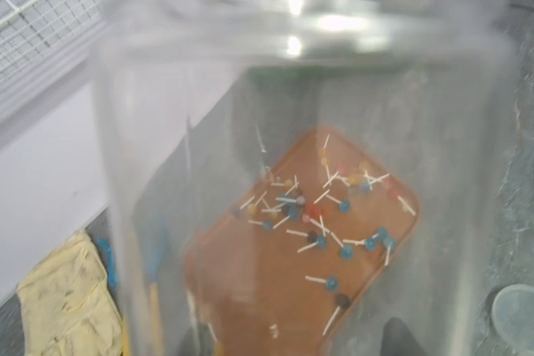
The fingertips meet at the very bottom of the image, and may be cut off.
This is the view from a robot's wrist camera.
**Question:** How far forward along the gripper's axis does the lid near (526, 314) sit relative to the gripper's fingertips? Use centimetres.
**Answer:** 13.8 centimetres.

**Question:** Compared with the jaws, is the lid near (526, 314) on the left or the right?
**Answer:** Right, that's it.

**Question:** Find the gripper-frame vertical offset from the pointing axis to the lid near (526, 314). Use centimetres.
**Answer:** Go 16.2 centimetres down.

